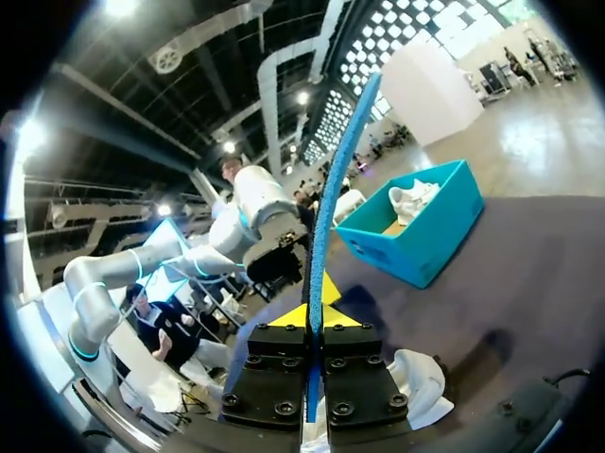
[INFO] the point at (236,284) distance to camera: 4.6m
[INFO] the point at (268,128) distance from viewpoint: 6.1m
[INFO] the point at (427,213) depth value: 0.3m
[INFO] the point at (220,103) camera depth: 4.0m
